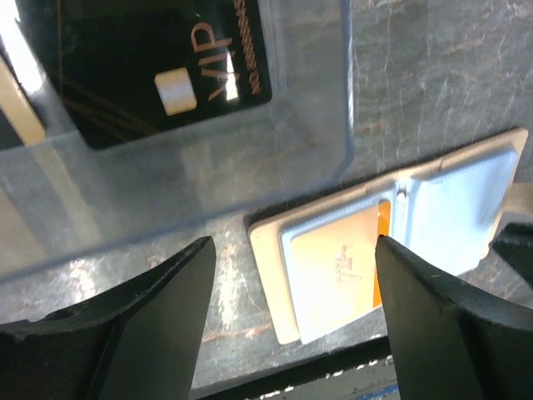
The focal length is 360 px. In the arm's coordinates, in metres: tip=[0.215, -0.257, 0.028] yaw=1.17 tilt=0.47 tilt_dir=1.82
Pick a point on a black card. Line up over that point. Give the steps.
Black card: at (155, 62)
Going straight down, the gripper lands at: (280, 222)
Error right in the image ≈ -0.038 m
Error up in the image ≈ 0.073 m
Image right, in the arm's axes = (cos(yaw), sin(yaw)) = (cos(1.17), sin(1.17)) = (0.390, 0.921)
Image up, in the arm's axes = (-sin(yaw), cos(yaw)) = (-0.921, 0.390)
Move = error right × image right + error up × image up = -0.038 × (0.390, 0.921) + 0.073 × (-0.921, 0.390) = (-0.082, -0.007) m
Target = tip + move = (0.215, -0.257) + (-0.082, -0.007) = (0.133, -0.264) m
Distance to move = √((-0.082)² + (-0.007)²) = 0.082 m
Already lined up (within 0.02 m)? 0.082 ≥ 0.02, so no
